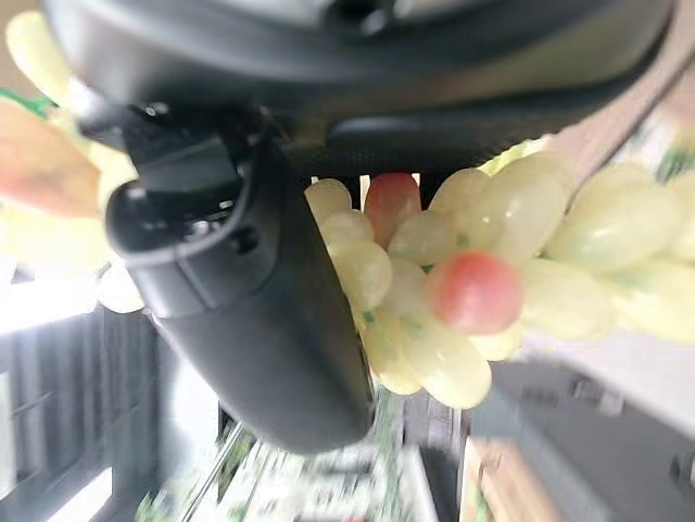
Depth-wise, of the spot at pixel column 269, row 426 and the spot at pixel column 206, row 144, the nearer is the spot at pixel column 206, row 144.
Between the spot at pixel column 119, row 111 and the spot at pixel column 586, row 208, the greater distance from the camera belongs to the spot at pixel column 586, row 208.
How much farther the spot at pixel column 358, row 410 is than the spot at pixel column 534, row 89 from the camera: 3 centimeters.
